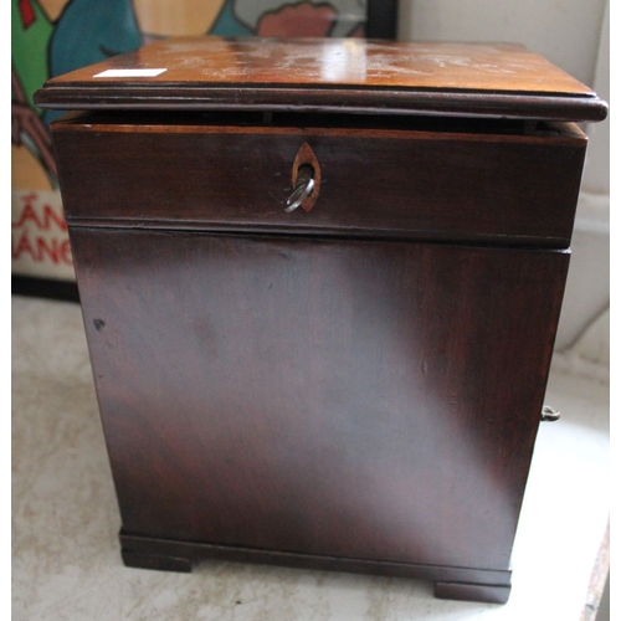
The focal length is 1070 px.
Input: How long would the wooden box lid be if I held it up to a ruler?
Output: Roughly 270 mm.
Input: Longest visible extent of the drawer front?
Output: I'd say 251 mm.
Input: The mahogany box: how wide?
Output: Best guess: 248 mm.
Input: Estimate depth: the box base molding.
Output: I'd say 629 mm.
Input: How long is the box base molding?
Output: around 223 mm
